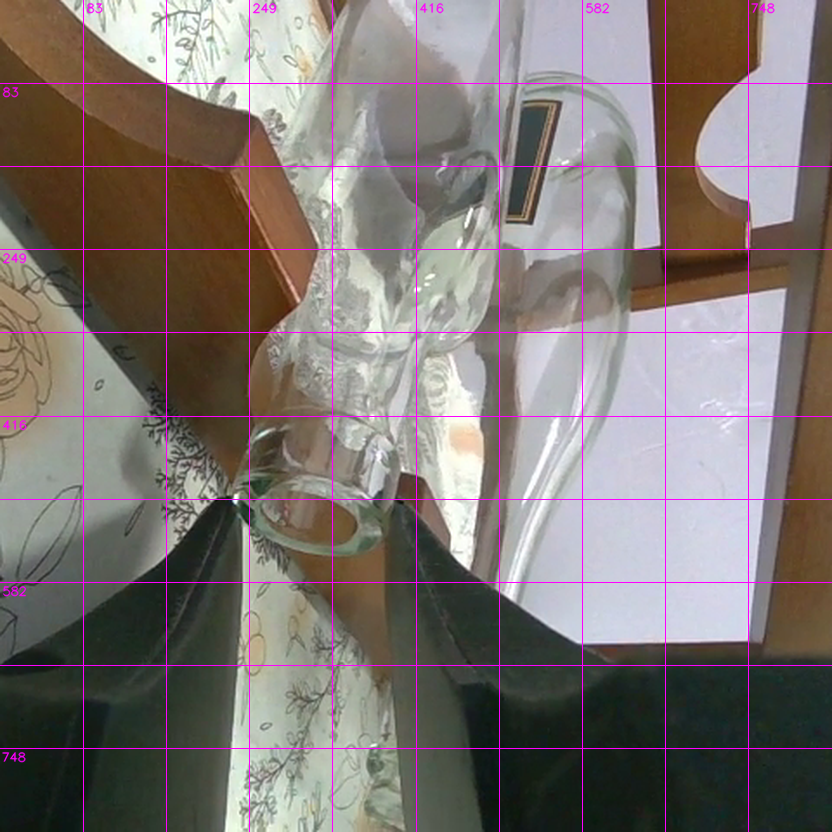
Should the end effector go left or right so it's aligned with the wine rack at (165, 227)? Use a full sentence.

Compared with the jaws, the wine rack at (165, 227) is off to the left.

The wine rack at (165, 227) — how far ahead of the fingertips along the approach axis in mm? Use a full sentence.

The forward offset of the wine rack at (165, 227) from the gripper's fingertips along the tool axis is 17 mm.

